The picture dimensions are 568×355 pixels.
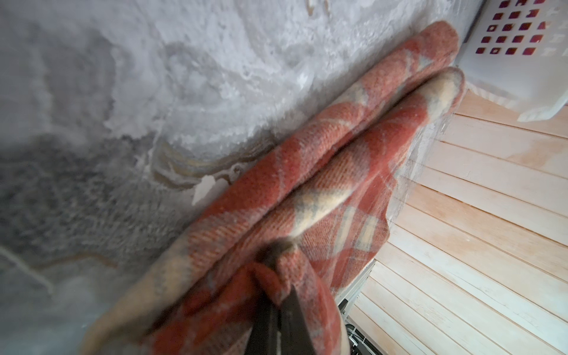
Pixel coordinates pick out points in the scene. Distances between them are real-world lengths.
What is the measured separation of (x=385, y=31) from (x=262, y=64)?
9.2 cm

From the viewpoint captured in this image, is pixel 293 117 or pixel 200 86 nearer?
pixel 200 86

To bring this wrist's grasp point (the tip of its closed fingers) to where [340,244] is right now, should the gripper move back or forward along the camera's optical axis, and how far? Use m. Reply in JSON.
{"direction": "forward", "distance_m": 0.072}

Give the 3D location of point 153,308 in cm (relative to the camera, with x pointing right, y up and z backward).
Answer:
(-4.5, -4.2, -7.1)

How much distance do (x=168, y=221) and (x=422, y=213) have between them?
68.2 cm

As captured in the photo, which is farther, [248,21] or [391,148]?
[391,148]

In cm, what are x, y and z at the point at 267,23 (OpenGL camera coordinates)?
(-0.4, 5.1, -6.8)

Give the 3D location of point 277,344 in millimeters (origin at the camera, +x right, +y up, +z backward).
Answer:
(0, -54, -70)

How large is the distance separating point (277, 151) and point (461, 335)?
2.677ft

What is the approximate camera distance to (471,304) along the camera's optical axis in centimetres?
53.4

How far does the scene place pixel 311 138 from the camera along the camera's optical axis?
9.2 centimetres

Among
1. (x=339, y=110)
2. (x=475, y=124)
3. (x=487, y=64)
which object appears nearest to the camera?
(x=339, y=110)

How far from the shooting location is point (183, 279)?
0.073m

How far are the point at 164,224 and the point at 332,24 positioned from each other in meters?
0.104

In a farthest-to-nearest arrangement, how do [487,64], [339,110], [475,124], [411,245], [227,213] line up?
[411,245]
[475,124]
[487,64]
[339,110]
[227,213]

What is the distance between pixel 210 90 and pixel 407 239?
2.359 ft

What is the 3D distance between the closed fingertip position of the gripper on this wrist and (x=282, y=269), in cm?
2.1

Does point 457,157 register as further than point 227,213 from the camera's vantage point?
Yes

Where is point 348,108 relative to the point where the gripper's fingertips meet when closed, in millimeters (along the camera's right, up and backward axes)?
(35, 85, -6)

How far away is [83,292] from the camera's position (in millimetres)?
64

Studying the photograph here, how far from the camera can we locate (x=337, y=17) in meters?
0.088

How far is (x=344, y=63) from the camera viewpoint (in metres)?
0.104

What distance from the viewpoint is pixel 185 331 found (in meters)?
0.073

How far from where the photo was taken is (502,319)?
1.629 feet

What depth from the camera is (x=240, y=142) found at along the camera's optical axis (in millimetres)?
81

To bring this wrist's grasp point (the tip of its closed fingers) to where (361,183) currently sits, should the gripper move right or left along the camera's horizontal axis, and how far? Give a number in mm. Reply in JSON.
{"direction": "right", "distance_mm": 44}

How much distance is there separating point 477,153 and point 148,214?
0.669 m
